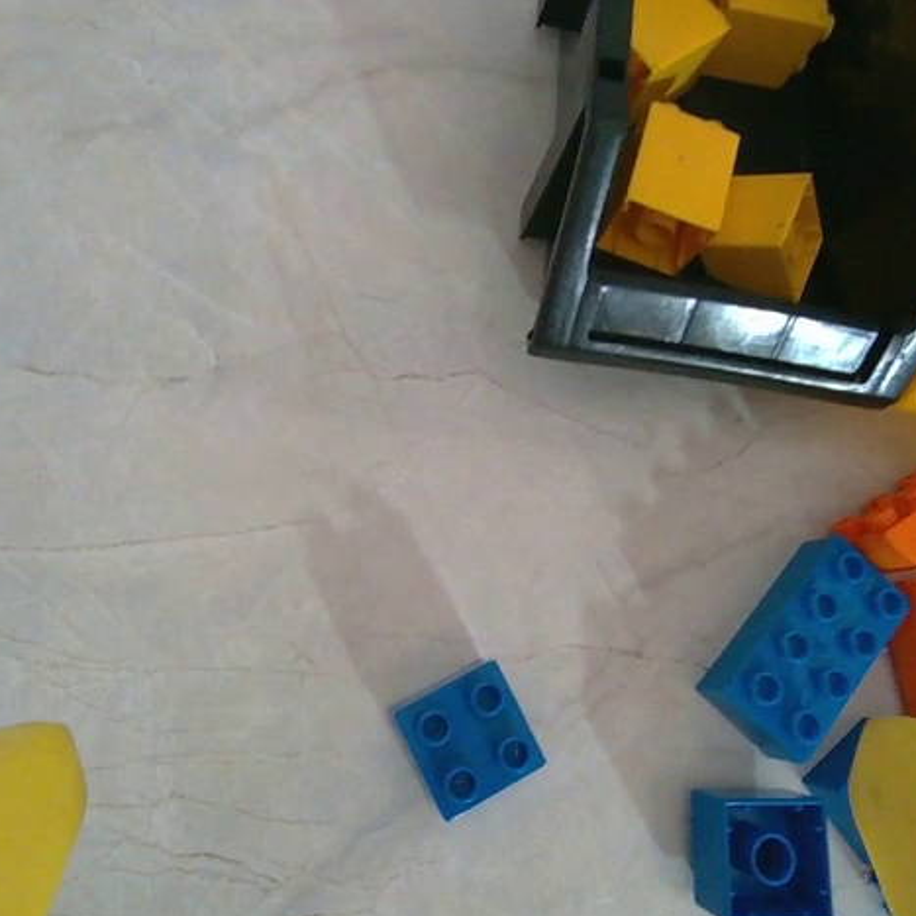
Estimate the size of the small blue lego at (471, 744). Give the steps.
True size ≈ 3.3 cm
Opposite edges: (440, 685), (497, 792)
Size in the image = √((497 - 440)² + (792 - 685)²) = 121 px
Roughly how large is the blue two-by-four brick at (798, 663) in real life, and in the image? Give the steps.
True size ≈ 6.5 cm
Opposite edges: (746, 734), (873, 564)
Size in the image = √((873 - 746)² + (734 - 564)²) = 212 px
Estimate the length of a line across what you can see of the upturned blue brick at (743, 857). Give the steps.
True size ≈ 3.7 cm
Opposite edges: (691, 857), (828, 857)
Size in the image = 828 - 691 = 137 px
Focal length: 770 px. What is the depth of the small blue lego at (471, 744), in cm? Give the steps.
Depth = focal length · true size / size in the image = 770 · 3.3 / 121 = 21.0 cm
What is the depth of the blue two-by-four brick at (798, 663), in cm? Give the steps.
Depth = focal length · true size / size in the image = 770 · 6.5 / 212 = 23.6 cm
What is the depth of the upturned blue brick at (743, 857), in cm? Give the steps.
Depth = focal length · true size / size in the image = 770 · 3.7 / 137 = 20.8 cm
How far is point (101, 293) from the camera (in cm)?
23.6
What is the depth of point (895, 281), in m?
0.234
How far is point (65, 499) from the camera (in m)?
0.220
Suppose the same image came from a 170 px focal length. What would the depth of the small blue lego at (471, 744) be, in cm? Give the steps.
Depth = focal length · true size / size in the image = 170 · 3.3 / 121 = 4.6 cm
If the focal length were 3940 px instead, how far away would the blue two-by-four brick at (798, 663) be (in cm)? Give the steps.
Depth = focal length · true size / size in the image = 3940 · 6.5 / 212 = 120.8 cm
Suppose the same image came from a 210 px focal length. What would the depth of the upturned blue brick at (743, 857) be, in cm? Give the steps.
Depth = focal length · true size / size in the image = 210 · 3.7 / 137 = 5.7 cm
